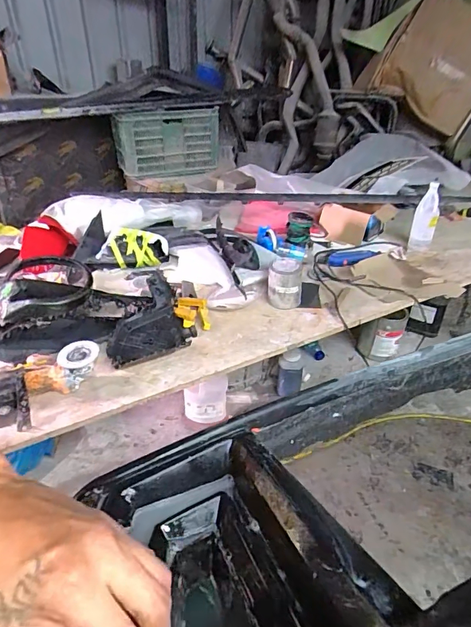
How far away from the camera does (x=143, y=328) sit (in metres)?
1.21

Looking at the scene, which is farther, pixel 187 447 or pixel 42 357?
pixel 42 357

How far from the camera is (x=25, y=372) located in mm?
1026

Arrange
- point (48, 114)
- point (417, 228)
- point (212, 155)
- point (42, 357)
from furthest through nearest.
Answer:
point (212, 155)
point (48, 114)
point (417, 228)
point (42, 357)

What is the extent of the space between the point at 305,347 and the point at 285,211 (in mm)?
838

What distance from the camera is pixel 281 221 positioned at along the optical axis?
1.92 meters

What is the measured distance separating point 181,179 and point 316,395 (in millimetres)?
2084

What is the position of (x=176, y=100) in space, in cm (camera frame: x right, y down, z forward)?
(-30.2, -109.7, 217.9)

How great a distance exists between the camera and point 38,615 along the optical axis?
0.23m

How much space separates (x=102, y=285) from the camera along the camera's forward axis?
4.943 ft

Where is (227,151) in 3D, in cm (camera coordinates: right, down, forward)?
(-5.0, -104.5, 273.6)

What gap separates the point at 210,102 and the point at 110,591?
89.56 inches

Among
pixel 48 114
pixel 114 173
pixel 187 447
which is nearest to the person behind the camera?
pixel 187 447

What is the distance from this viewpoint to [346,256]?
158.1cm

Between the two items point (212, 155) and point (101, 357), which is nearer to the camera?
point (101, 357)

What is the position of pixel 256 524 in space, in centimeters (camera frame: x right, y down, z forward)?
(1.6, 16.3, 32.8)

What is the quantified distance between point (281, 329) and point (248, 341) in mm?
122

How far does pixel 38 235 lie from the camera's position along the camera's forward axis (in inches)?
65.01

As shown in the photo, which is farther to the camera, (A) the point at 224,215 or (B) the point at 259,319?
(A) the point at 224,215

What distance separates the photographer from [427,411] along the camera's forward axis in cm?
158.1

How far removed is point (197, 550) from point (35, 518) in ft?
0.49

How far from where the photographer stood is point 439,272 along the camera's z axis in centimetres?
158.6

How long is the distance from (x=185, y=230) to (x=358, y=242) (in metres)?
0.72
